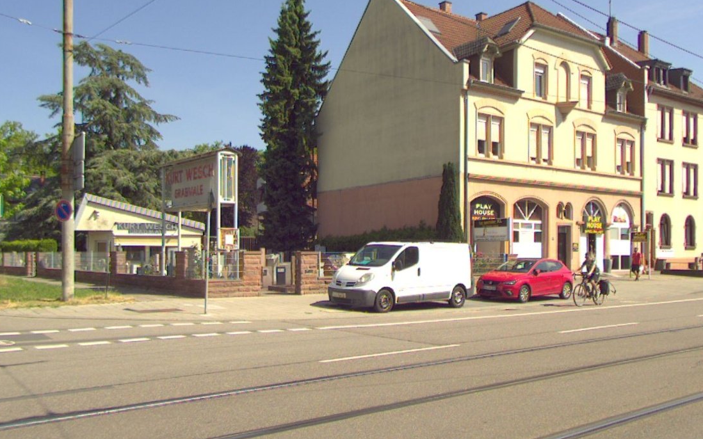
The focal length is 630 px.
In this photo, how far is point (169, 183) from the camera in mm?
23056

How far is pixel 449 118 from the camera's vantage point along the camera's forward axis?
3150cm

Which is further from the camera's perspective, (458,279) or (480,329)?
(458,279)

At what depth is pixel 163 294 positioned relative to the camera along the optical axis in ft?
61.2

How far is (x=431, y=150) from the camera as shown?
3250 cm

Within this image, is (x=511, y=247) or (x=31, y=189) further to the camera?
(x=31, y=189)

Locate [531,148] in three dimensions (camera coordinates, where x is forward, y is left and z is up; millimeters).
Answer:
(34945, -9634, 3643)

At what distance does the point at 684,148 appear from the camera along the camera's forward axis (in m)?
44.6

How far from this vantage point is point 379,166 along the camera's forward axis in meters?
35.7

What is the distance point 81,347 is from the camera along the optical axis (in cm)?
919

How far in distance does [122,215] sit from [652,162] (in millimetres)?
33005

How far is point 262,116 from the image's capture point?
3930cm

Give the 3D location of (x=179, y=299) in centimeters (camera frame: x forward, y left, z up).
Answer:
(1733, 484, -216)

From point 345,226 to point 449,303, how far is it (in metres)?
19.2

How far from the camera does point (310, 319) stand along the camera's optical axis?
1398 centimetres

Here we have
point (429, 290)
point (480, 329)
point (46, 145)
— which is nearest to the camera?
point (480, 329)

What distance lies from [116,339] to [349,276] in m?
8.51

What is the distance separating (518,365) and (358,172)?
2922 cm

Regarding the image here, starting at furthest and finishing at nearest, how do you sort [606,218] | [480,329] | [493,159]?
[606,218]
[493,159]
[480,329]

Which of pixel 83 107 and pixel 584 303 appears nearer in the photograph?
pixel 584 303

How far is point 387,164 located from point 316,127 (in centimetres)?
751

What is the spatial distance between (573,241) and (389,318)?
82.4 feet

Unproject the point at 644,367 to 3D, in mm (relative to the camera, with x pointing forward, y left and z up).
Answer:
(8231, -3684, -1807)
